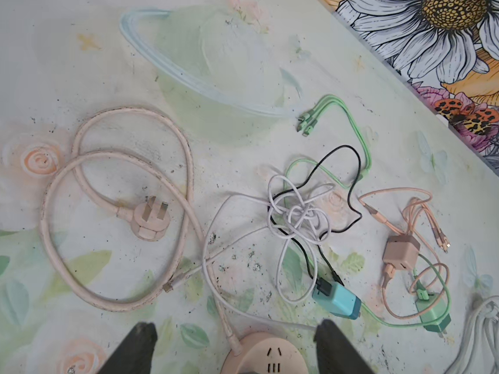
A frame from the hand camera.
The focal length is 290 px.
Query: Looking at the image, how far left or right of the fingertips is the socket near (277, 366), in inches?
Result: Right 1.8 inches.
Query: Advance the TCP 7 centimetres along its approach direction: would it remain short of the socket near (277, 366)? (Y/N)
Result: Y.
